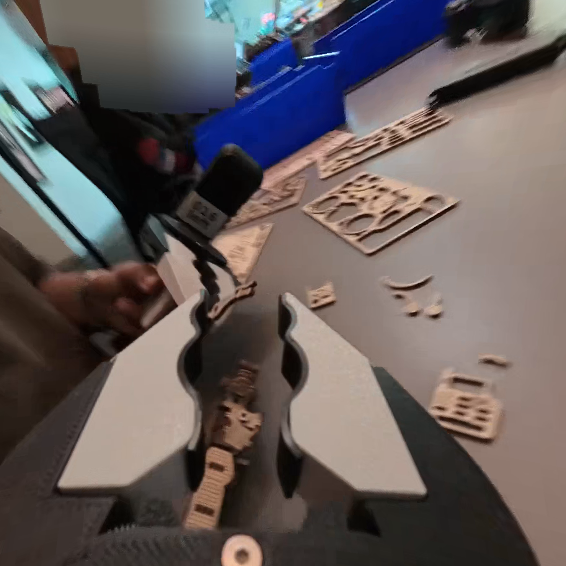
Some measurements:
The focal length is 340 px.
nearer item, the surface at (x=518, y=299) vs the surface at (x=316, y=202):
The surface at (x=518, y=299).
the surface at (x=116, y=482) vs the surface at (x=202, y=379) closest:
The surface at (x=116, y=482).
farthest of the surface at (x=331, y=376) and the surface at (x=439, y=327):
The surface at (x=439, y=327).
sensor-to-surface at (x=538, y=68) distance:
483 mm.
